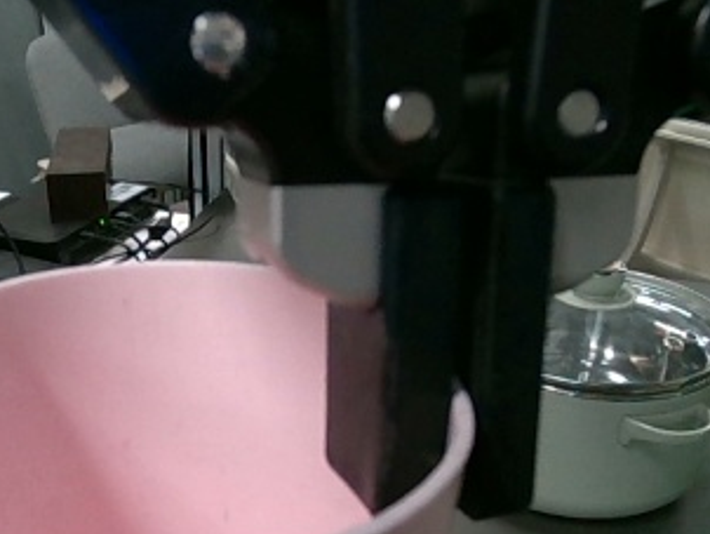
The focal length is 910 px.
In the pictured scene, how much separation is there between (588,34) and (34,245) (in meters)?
1.160

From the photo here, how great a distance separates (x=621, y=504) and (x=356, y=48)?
2.409ft

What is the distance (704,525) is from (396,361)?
77.0 cm

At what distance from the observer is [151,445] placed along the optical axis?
14.0 cm

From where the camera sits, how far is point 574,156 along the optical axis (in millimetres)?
106

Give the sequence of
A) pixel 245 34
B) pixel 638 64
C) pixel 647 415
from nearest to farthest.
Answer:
1. pixel 245 34
2. pixel 638 64
3. pixel 647 415

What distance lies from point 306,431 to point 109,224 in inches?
46.62

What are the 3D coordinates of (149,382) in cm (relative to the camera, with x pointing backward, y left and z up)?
(-13.7, 3.2, -1.8)

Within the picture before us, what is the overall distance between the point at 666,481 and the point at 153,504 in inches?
27.14

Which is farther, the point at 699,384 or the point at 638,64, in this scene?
the point at 699,384

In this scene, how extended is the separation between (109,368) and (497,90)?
0.226ft

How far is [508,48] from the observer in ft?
0.346

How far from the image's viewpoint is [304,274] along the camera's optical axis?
0.329 ft

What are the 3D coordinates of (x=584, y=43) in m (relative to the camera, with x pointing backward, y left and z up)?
(-0.104, -0.024, 0.023)

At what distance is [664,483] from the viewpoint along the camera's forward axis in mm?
757

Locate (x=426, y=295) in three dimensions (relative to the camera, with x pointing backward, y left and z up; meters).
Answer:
(-0.104, -0.008, -0.003)

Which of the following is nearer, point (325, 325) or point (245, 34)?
point (245, 34)

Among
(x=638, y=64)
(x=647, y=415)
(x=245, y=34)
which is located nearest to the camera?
(x=245, y=34)

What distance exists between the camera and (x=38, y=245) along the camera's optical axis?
46.19 inches

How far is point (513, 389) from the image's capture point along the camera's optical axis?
11.1 cm

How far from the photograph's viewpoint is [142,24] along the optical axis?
0.289 ft

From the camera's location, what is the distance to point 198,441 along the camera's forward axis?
0.140 meters
